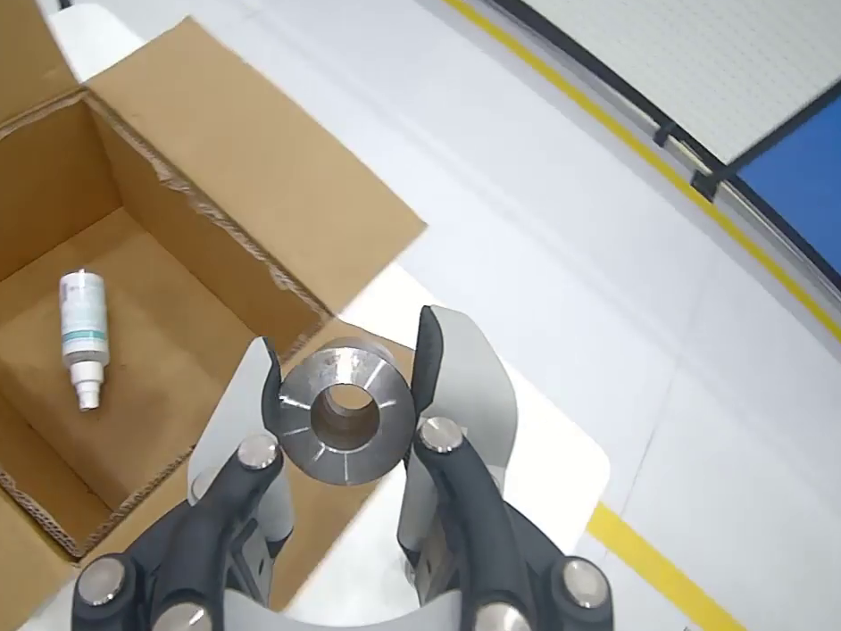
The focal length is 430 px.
**If I push the white bottle at (79, 291) from its right side, will it move away from the centre or toward the centre of the photo?
[1] away from the centre
[2] toward the centre**
[1] away from the centre

**A hand reaching in from which edge of the photo is less likely to knock the white bottle at (79, 291), right or left?
[1] right
[2] left**
[1] right

